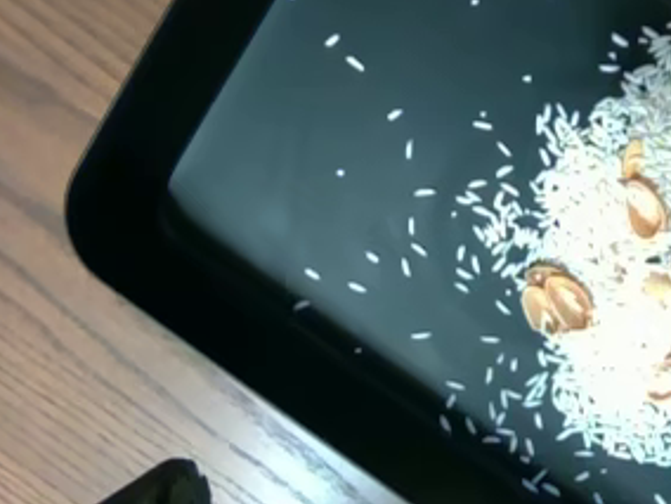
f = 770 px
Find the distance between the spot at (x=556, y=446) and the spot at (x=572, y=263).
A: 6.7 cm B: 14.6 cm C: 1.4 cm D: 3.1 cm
A
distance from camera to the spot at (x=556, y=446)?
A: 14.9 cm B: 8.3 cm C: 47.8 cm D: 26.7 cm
D
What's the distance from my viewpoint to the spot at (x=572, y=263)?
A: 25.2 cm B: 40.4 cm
A
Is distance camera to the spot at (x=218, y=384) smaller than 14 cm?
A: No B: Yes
A
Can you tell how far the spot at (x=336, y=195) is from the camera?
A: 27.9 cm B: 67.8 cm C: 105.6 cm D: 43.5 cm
A
